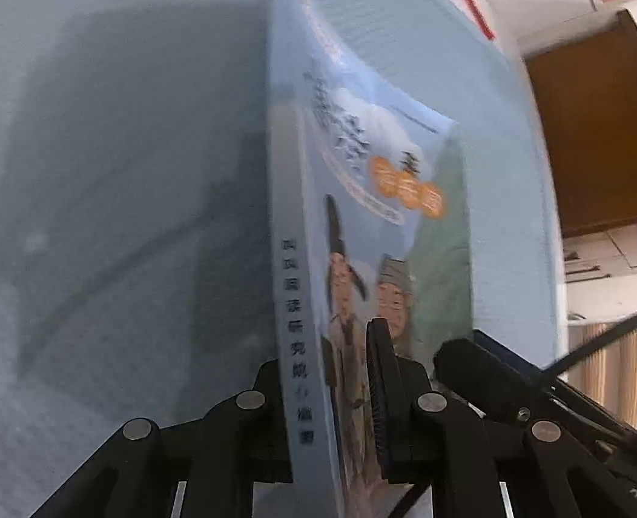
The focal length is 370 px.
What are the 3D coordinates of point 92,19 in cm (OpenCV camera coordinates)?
(-8.6, -8.5, 9.7)

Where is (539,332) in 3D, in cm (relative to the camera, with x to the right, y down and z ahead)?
(21.6, 7.6, 31.7)

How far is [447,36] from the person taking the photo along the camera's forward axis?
10.99 inches

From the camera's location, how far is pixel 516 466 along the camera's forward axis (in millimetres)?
63

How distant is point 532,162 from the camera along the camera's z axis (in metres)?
0.37

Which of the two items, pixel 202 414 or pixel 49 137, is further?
pixel 202 414

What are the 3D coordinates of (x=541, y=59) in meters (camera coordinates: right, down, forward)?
(0.414, -0.368, 0.531)

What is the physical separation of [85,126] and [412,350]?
0.509ft

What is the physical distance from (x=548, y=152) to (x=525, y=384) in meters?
0.56

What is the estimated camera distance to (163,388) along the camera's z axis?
10.8 cm

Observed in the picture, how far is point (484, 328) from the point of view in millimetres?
241

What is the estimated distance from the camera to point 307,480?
0.210 ft

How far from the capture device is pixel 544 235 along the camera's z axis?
1.174ft

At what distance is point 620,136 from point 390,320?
0.55m

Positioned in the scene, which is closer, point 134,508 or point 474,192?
point 134,508

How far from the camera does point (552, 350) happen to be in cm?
34.2

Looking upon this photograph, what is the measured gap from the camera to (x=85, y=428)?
0.09 meters

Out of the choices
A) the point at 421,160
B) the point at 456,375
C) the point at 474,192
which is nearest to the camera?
the point at 456,375

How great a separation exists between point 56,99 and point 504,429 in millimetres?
158

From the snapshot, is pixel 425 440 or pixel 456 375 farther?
pixel 456 375

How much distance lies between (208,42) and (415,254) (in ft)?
0.45

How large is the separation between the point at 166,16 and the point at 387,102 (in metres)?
0.13

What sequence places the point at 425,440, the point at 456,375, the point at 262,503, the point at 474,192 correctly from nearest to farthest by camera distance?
1. the point at 425,440
2. the point at 262,503
3. the point at 456,375
4. the point at 474,192
